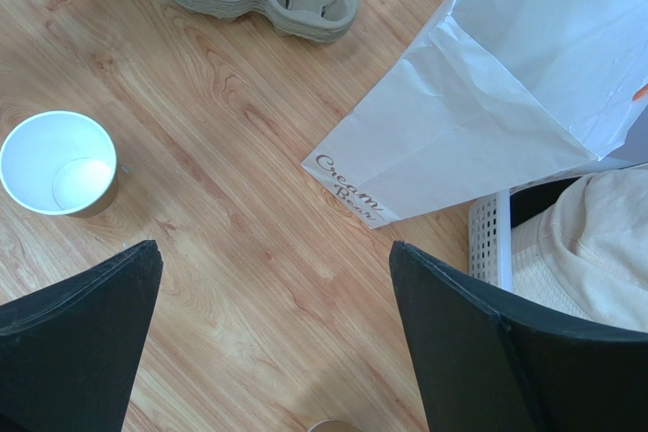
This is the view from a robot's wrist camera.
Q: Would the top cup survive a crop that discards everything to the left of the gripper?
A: no
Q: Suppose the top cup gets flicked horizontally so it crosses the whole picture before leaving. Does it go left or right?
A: right
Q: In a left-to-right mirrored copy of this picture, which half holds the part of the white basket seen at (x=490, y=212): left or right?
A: left
